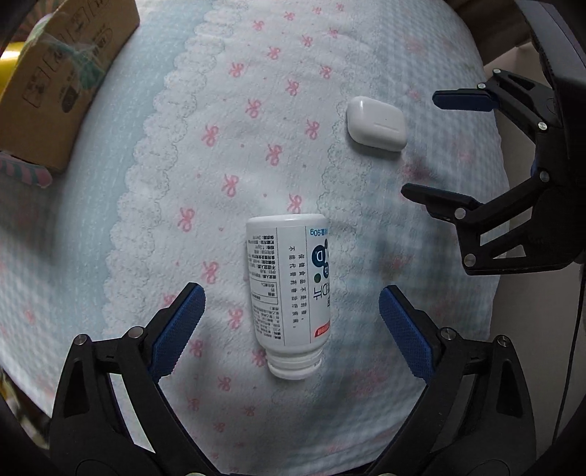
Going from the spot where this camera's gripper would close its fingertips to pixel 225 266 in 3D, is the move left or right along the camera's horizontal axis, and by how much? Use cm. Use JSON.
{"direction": "left", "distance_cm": 4.5}

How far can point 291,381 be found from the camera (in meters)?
0.152

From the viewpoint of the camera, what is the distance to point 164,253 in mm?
133

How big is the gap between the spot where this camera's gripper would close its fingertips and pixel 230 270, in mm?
44

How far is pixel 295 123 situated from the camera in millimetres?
159

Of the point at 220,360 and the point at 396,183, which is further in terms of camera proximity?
the point at 396,183

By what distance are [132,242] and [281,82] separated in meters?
0.163

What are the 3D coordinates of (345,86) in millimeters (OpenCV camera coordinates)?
(47, -122, 168)

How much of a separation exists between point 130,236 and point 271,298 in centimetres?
10.5

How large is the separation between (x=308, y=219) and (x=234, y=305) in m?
0.080

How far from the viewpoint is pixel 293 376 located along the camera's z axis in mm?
121

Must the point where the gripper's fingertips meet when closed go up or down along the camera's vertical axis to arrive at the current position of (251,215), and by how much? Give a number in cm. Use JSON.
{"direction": "up", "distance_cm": 4.1}

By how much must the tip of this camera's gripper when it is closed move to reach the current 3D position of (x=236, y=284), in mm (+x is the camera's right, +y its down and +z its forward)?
(-38, 6, 17)

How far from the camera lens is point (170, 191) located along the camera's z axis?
0.445 ft

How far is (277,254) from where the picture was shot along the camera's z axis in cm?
11.4

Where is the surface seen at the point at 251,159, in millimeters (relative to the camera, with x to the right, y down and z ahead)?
(-29, -45, 151)

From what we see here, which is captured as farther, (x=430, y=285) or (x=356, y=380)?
(x=430, y=285)

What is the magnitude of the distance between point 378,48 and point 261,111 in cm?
16.3

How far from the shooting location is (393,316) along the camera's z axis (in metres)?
0.097

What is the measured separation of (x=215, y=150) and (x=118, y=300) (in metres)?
0.130

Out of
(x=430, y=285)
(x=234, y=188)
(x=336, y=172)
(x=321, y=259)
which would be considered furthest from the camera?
(x=430, y=285)

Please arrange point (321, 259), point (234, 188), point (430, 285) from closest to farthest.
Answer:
point (321, 259)
point (234, 188)
point (430, 285)

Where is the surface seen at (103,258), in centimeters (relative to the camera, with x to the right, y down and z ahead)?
(-13.6, 2.4, 11.9)

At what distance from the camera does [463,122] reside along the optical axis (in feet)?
0.698

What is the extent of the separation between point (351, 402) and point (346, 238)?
166 mm

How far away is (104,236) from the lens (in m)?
0.120

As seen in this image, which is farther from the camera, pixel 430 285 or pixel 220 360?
pixel 430 285
